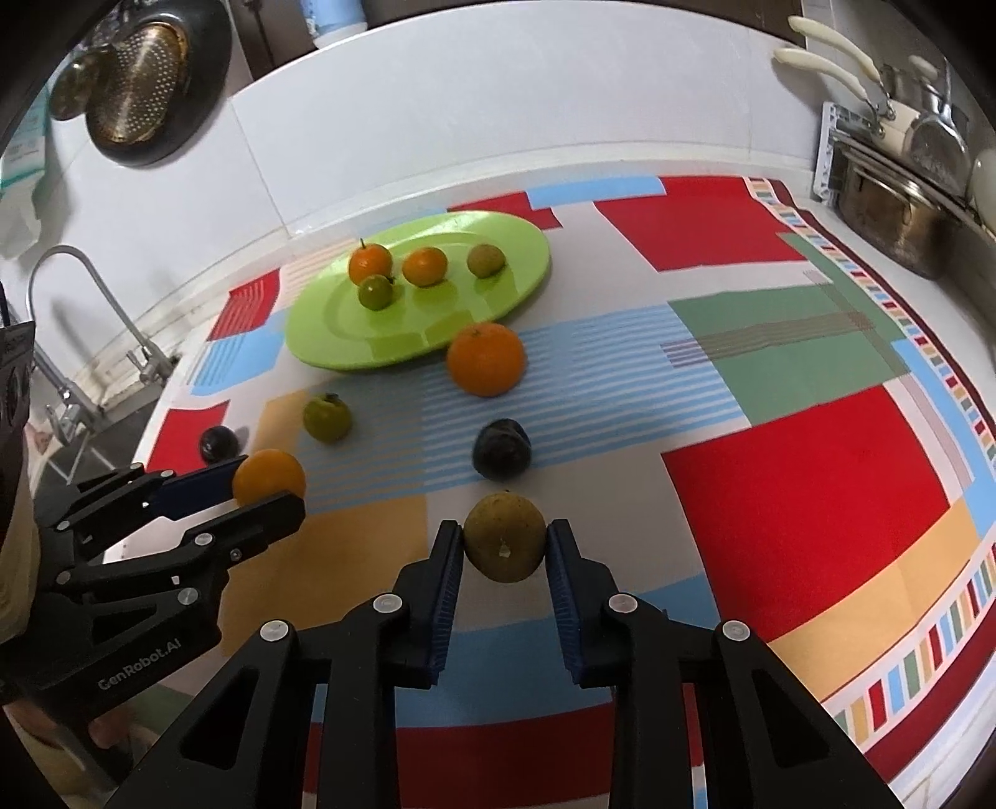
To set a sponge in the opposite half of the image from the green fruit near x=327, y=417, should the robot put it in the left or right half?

right

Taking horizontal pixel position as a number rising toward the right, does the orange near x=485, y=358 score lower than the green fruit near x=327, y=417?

no

